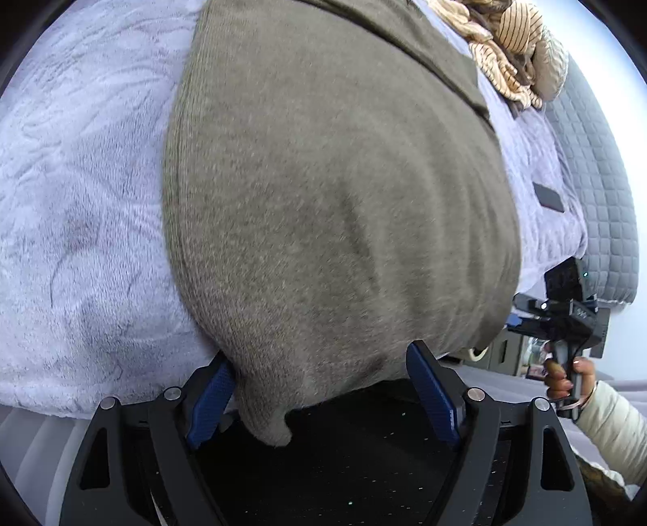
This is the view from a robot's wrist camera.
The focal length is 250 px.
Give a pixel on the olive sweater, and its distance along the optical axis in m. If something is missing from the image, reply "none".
(332, 194), 0.105 meters
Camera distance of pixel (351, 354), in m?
0.111
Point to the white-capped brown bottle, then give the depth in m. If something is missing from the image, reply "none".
none
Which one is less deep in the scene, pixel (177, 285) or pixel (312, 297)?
pixel (177, 285)
